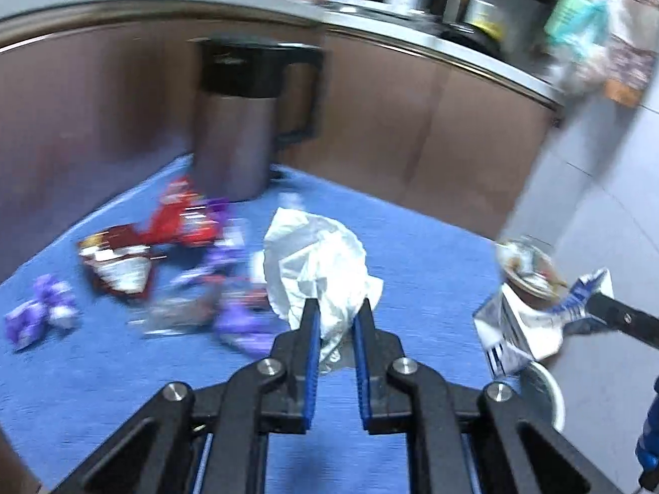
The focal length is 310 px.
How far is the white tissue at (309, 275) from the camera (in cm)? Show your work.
Real size ≈ 4.5 cm
Opposite edges: (273, 310), (354, 235)
Size in the image = √((354 - 273)² + (310 - 235)²) = 110 px
Distance = focal length × real size / size in the image = 310 × 4.5 / 110 = 12.7 cm
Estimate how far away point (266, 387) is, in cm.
6.3
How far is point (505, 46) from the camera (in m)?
1.165
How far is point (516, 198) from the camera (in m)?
1.072
